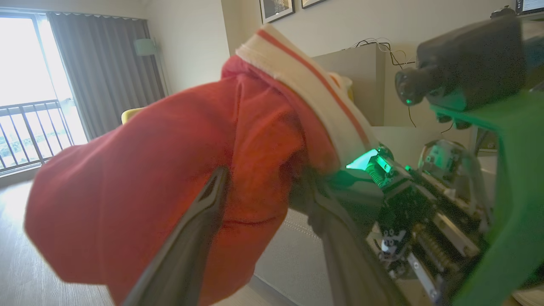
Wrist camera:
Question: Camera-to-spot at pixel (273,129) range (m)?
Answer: About 0.097m from the camera.

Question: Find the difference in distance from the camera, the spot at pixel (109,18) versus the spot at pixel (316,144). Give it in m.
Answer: It's 2.500m farther away.

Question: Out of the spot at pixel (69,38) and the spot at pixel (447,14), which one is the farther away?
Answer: It would be the spot at pixel (69,38).

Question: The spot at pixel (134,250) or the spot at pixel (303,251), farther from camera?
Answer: The spot at pixel (303,251) is further.

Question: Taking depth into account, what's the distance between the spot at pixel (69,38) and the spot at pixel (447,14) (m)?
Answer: About 3.709m, straight-line.

